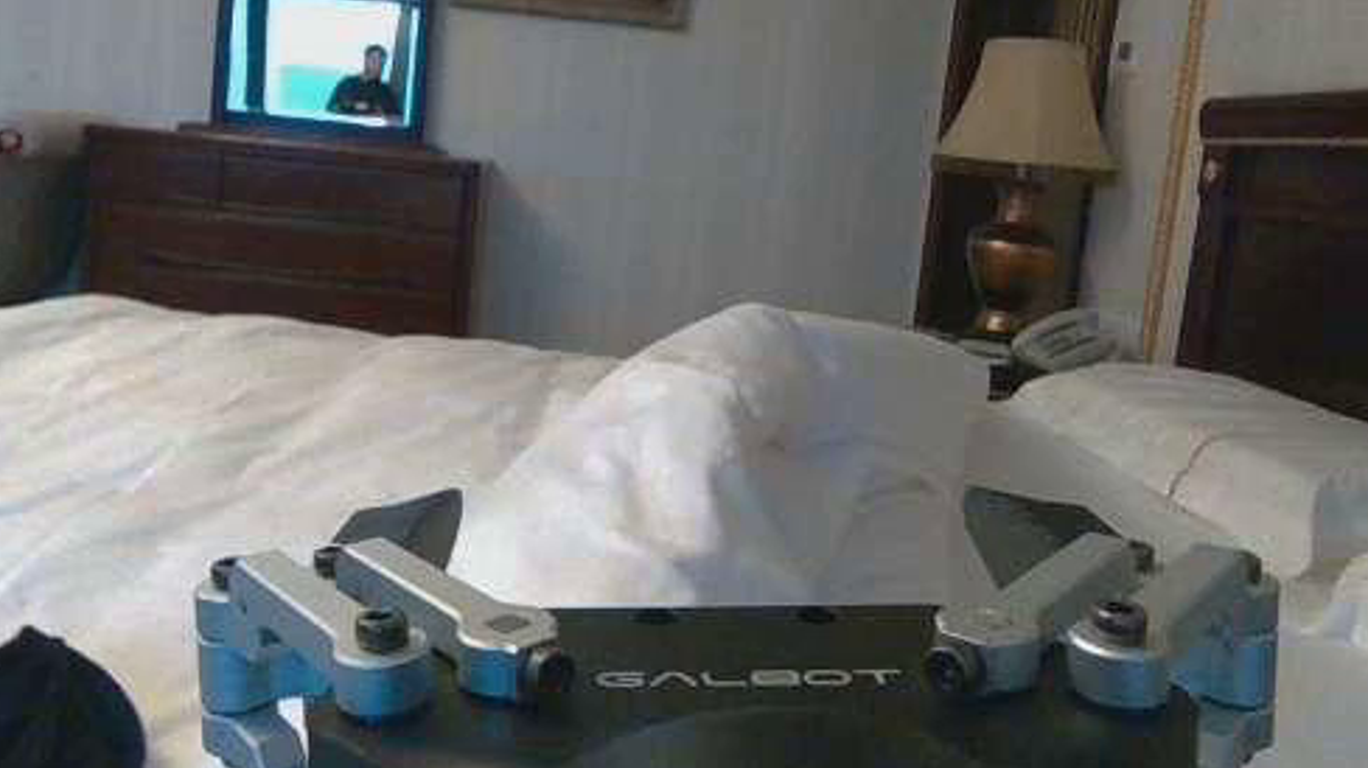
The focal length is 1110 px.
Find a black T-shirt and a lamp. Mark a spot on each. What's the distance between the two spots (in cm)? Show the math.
Black T-shirt: at (354, 96), depth ~ 359.3 cm
Lamp: at (1027, 124), depth ~ 241.6 cm
Offset across the image ~ 180.1 cm
Depth offset = 359.3 - 241.6 = 117.7 cm
Straight-line distance = sqrt(offset across the image**2 + depth offset**2) = sqrt(180.1**2 + 117.7**2) = 215.1 cm
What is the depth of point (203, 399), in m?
1.273
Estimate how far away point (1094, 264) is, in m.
2.611
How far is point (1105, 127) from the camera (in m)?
2.636
